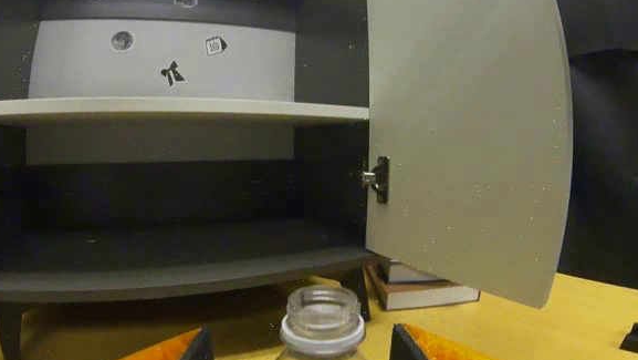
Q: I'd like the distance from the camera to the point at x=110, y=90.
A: 499mm
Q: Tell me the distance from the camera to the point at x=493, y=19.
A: 262mm
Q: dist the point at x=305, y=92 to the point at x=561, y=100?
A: 456mm
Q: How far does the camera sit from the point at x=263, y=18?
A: 610mm
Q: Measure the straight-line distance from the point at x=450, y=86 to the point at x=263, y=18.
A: 444mm
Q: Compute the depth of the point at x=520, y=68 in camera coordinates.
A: 250mm
